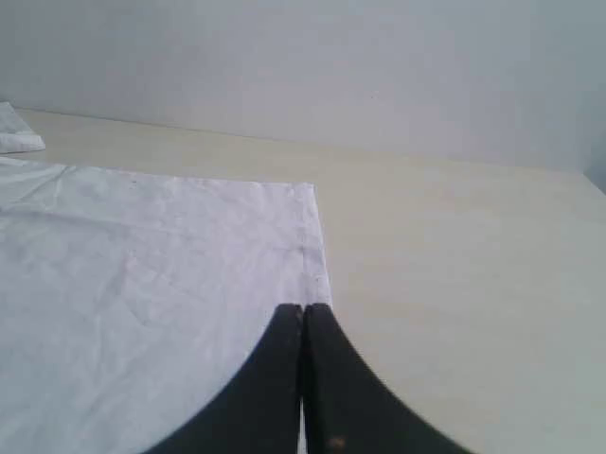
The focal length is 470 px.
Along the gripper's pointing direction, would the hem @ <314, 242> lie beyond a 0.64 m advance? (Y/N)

N

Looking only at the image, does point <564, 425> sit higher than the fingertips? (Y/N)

N.

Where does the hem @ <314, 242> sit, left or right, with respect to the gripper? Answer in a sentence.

Compared with the jaws, the hem @ <314, 242> is off to the right.

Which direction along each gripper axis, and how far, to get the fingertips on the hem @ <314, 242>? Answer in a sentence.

The fingertips will meet the hem @ <314, 242> after a gripper-frame move of 0.017 m to the right, 0.119 m down and 0.318 m forward.

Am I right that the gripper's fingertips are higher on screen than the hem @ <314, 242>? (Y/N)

N.

